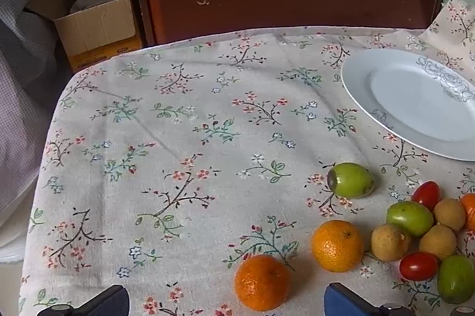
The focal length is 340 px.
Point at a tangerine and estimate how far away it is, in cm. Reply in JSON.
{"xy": [261, 277], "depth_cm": 18.3}
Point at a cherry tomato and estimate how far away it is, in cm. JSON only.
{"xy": [418, 265], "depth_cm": 19.2}
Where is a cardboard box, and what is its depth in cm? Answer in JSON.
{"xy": [99, 33], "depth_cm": 44.6}
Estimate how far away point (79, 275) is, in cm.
21.1
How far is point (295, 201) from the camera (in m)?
0.249
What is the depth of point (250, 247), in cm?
22.3
